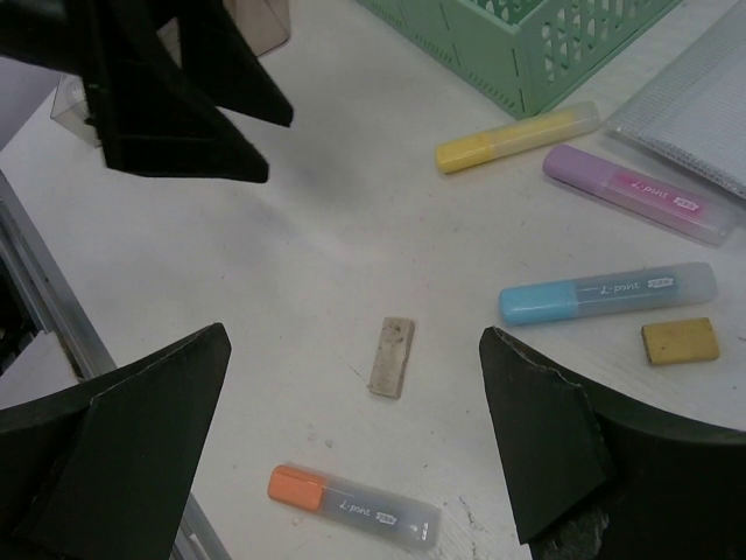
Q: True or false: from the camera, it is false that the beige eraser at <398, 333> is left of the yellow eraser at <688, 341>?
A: False.
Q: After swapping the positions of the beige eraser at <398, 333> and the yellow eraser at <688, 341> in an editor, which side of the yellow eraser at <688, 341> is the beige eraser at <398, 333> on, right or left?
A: Right.
